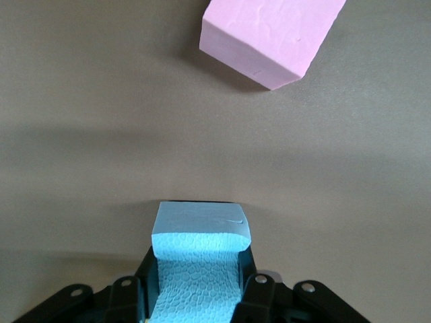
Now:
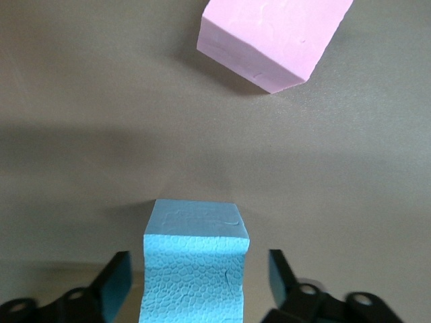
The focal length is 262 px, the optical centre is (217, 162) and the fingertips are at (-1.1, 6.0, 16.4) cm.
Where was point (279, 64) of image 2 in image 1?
[276, 62]
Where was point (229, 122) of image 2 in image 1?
[231, 118]
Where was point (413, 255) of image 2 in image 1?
[413, 246]
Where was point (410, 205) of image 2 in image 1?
[410, 197]
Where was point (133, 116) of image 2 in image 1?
[140, 113]
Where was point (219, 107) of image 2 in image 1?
[221, 104]
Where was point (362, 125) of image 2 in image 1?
[361, 119]
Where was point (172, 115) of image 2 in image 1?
[177, 112]
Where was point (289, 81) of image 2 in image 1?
[286, 77]
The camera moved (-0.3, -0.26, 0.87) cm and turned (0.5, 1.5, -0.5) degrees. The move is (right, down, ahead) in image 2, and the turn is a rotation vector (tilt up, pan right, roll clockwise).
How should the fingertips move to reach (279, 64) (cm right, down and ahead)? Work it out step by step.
In image 1: (276, 62)
Lens distortion: small
Corrected for the turn = (276, 62) rotated by (-0.5, -1.5, 0.5) degrees = (270, 66)
Shift in x = 270 - 279 = -9 px, too small to triangulate
Depth by eye ≈ 13.0 cm
Right of the camera = (x - centre x) × depth / focal length = (279 - 217) × 13.0 / 262 = 3.1 cm
Down from the camera = (y - centre y) × depth / focal length = (64 - 162) × 13.0 / 262 = -4.9 cm
From the fingertips = (right, down, depth) - fingertips = (3.1, -4.9, 13.0) - (-1.1, 6.0, 16.4) = (4.2, -10.9, -3.4) cm
Would closing now pinch that exact spot? no
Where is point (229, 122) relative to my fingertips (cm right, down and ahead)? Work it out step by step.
In image 1: (231, 118)
Lens distortion: small
Corrected for the turn = (231, 118) rotated by (-0.5, -1.5, 0.5) degrees = (224, 120)
Shift in x = 224 - 229 = -5 px, too small to triangulate
Depth by eye ≈ 19.1 cm
Right of the camera = (x - centre x) × depth / focal length = (229 - 217) × 19.1 / 262 = 0.9 cm
Down from the camera = (y - centre y) × depth / focal length = (122 - 162) × 19.1 / 262 = -2.9 cm
From the fingertips = (right, down, depth) - fingertips = (0.9, -2.9, 19.1) - (-1.1, 6.0, 16.4) = (2.0, -8.9, 2.7) cm
Would closing now pinch that exact spot? no
